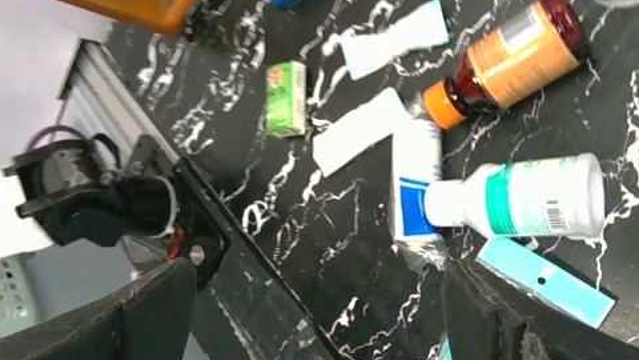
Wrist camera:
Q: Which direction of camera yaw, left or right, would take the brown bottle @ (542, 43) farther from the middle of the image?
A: Left
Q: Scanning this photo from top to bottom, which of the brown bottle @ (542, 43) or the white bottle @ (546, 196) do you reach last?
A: The white bottle
